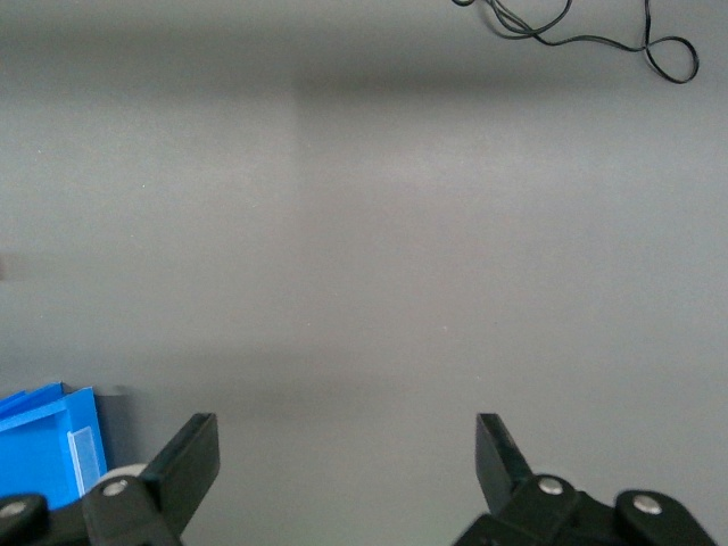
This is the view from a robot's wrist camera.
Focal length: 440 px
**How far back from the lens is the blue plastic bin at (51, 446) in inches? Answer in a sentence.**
The z-distance from the camera to the blue plastic bin at (51, 446) is 23 inches.

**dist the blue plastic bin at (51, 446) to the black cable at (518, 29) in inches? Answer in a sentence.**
The straight-line distance between the blue plastic bin at (51, 446) and the black cable at (518, 29) is 33 inches.

